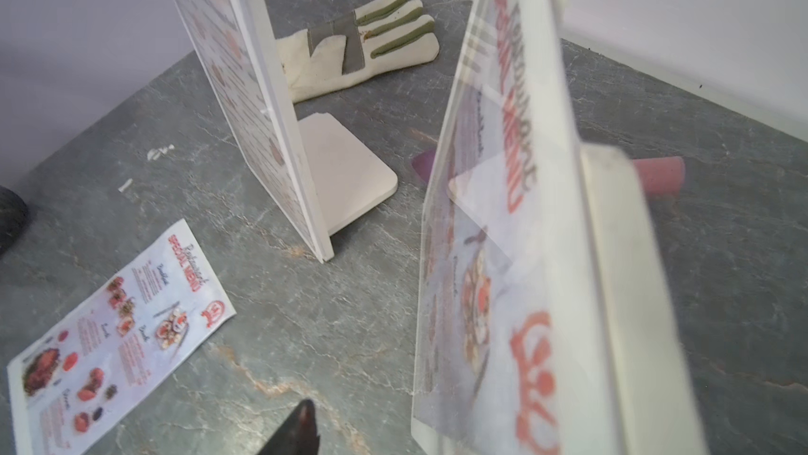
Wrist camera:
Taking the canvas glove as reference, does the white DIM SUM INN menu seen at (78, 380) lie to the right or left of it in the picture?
Left

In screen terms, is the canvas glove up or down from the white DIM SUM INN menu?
Up

